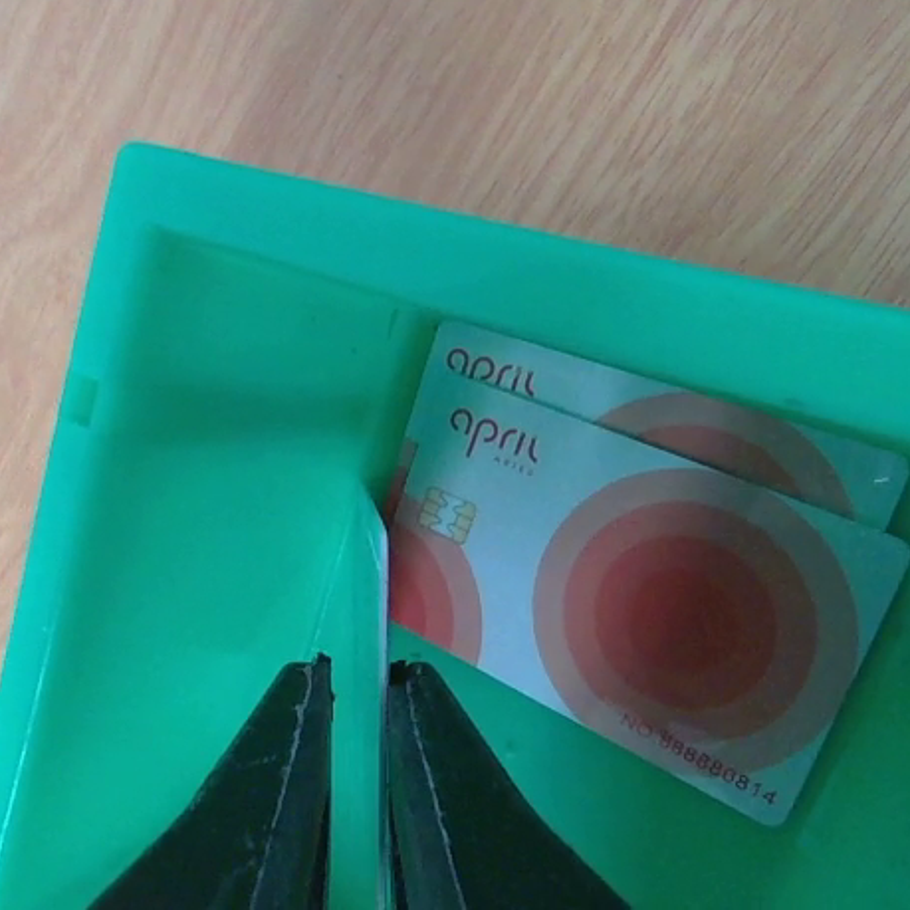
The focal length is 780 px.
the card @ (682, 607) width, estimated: 5.3 cm
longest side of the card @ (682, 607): 8.4 cm
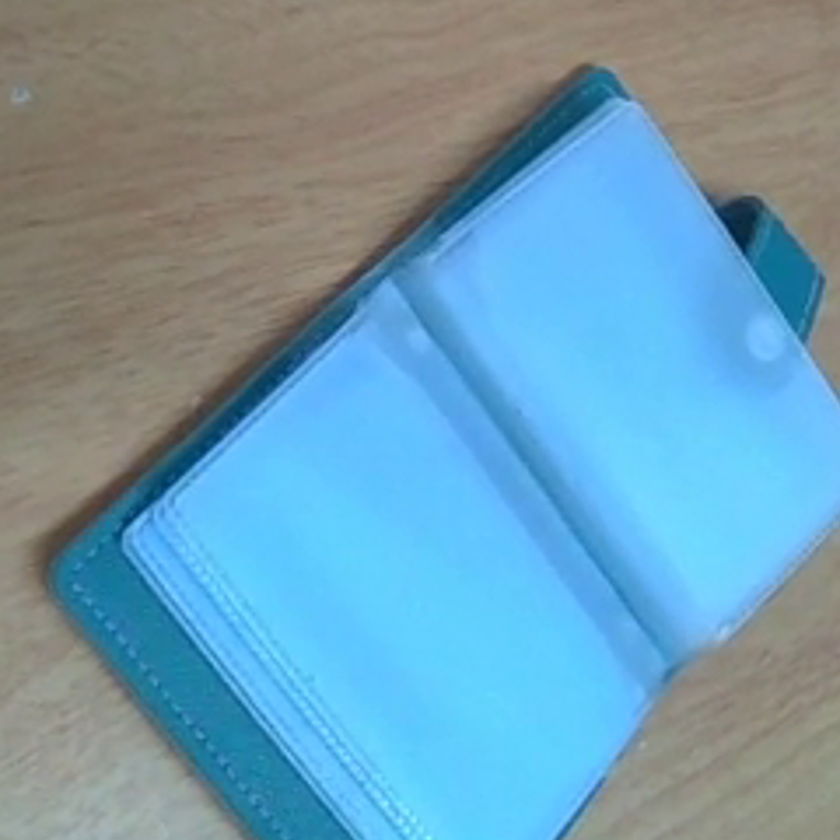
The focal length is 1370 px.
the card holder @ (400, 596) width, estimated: 9.7 cm
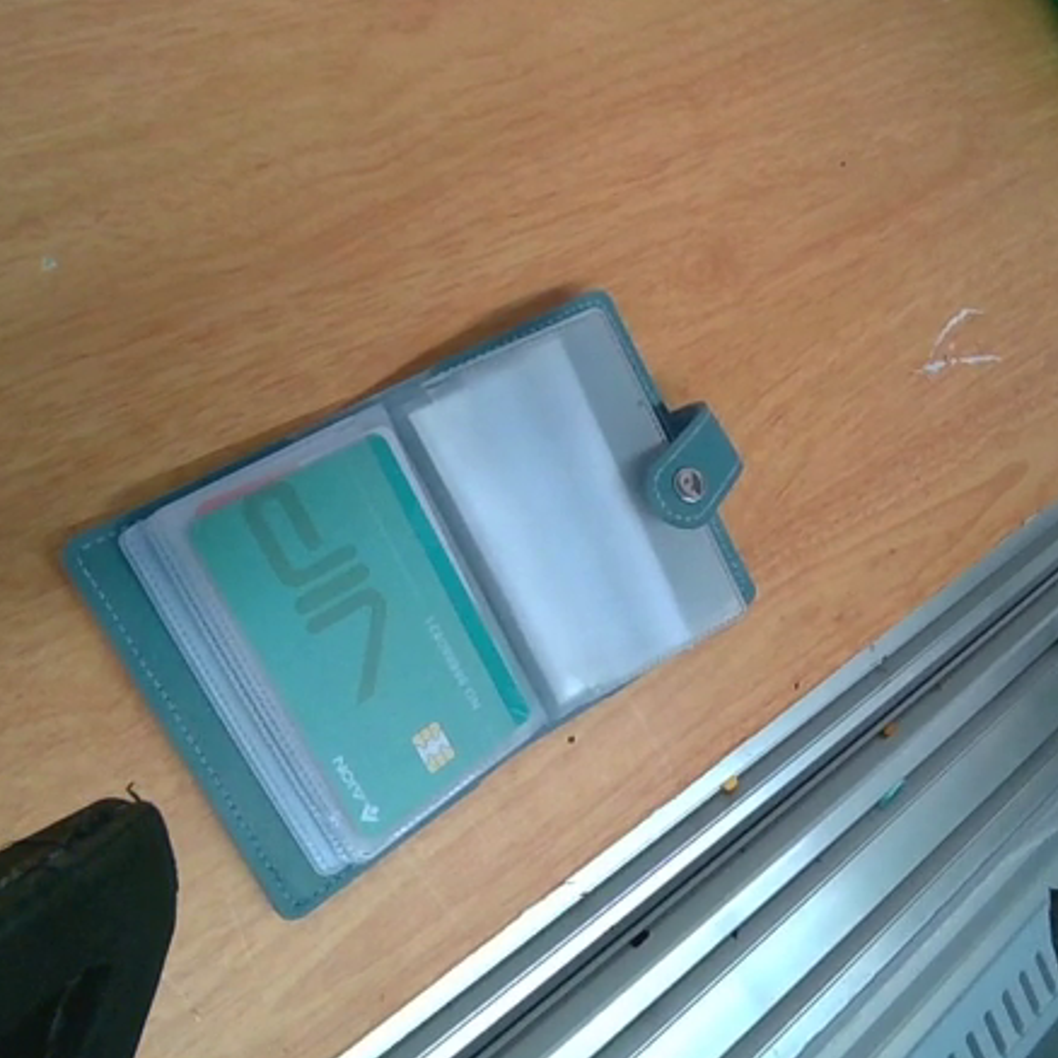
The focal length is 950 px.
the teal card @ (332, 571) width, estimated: 5.3 cm
